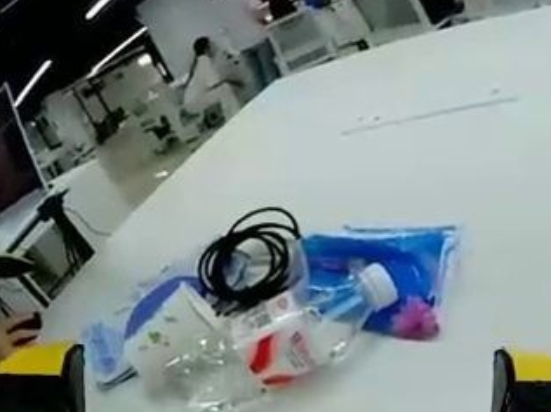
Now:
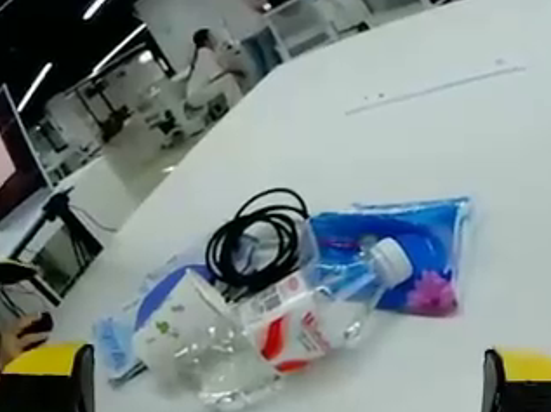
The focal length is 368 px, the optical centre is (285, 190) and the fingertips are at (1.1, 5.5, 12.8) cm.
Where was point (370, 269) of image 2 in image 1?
[357, 293]
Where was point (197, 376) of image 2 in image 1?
[187, 385]
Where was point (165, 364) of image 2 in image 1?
[156, 372]
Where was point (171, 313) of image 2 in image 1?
[163, 324]
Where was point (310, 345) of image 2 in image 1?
[297, 361]
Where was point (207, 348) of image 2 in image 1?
[198, 359]
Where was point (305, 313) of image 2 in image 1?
[293, 332]
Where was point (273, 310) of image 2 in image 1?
[263, 327]
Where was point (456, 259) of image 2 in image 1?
[440, 287]
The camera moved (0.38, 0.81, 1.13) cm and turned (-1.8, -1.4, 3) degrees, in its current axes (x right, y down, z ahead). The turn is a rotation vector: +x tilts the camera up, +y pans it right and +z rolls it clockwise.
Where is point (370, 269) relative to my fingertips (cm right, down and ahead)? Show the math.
Match in image 1: (357, 293)
Lens distortion: small
Corrected for the turn = (357, 293) rotated by (1.8, 1.4, -3) degrees = (371, 277)
Parallax in y = 277 - 269 = 8 px, too small to triangulate
Depth ≈ 24.5 cm
Right of the camera ≈ 5.9 cm
Down from the camera ≈ 5.5 cm
Offset = (right, down, depth) - fingertips = (5.9, 5.5, 24.5) - (1.1, 5.5, 12.8) = (4.8, 0.0, 11.7) cm
Between the fingers? no
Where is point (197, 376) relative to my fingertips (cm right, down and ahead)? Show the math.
Match in image 1: (187, 385)
Lens distortion: too large to triangulate
Depth ≈ 24.4 cm
Right of the camera ≈ -6.6 cm
Down from the camera ≈ 13.9 cm
Offset = (right, down, depth) - fingertips = (-6.6, 13.9, 24.4) - (1.1, 5.5, 12.8) = (-7.7, 8.4, 11.6) cm
Between the fingers? no
